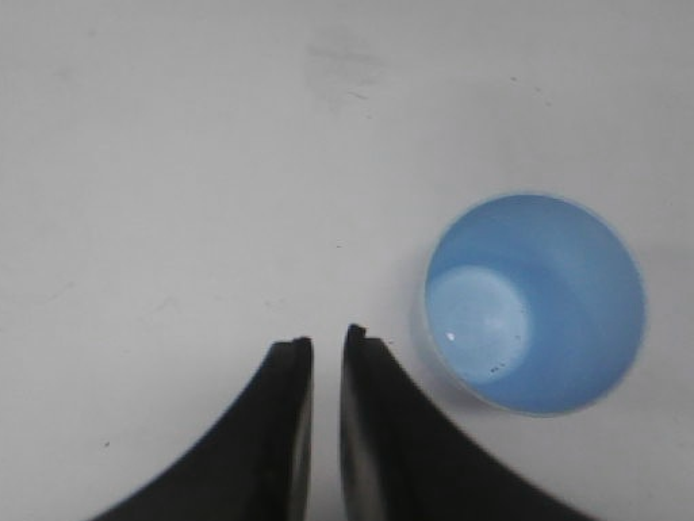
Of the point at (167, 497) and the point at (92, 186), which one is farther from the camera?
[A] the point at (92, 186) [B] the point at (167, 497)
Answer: [A] the point at (92, 186)
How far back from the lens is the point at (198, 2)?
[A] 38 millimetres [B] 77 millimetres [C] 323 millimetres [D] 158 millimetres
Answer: [C] 323 millimetres
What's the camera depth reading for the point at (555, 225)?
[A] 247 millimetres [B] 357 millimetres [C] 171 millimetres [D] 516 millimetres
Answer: [A] 247 millimetres
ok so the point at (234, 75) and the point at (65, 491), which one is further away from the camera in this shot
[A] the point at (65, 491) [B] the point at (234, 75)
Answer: [B] the point at (234, 75)
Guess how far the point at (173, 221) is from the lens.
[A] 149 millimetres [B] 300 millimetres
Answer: [B] 300 millimetres
